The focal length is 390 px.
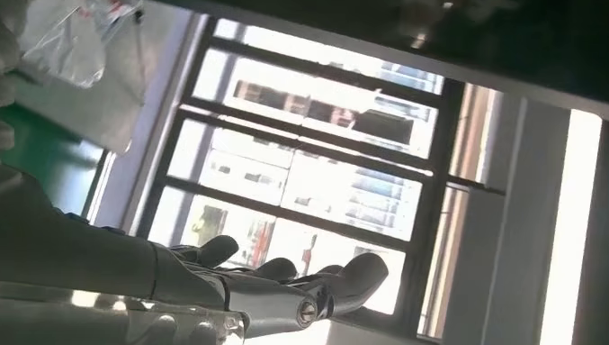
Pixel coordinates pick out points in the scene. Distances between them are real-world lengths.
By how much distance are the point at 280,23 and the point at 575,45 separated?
0.36m

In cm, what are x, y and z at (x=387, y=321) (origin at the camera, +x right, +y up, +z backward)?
(52.7, -95.6, -253.3)

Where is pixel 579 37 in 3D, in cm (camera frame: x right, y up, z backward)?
(33.5, 16.5, -49.0)

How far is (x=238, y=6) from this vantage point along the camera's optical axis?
498 mm

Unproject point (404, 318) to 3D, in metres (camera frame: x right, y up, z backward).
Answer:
(0.633, -0.932, -2.522)

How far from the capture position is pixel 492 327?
87.55 inches

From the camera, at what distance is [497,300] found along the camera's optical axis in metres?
2.26

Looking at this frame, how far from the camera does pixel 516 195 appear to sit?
2411mm

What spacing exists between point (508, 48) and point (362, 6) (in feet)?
0.61

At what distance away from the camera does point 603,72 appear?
486mm

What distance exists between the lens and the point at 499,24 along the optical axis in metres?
0.49

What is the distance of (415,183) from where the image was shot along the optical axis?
9.052 feet

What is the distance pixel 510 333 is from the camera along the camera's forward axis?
7.245 ft

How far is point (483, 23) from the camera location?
49.0 centimetres

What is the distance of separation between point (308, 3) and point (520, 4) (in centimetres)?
26.1

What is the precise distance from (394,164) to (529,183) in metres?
0.82
